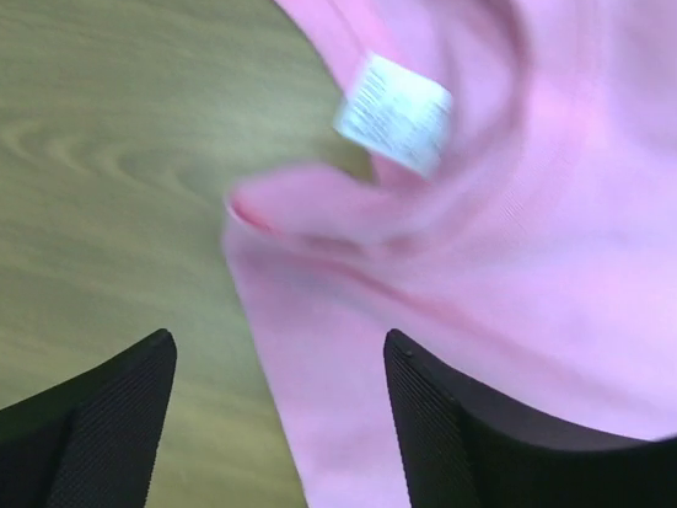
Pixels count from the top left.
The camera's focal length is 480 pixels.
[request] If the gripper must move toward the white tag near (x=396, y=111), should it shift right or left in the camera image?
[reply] right
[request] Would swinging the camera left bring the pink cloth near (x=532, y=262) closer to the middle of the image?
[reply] no
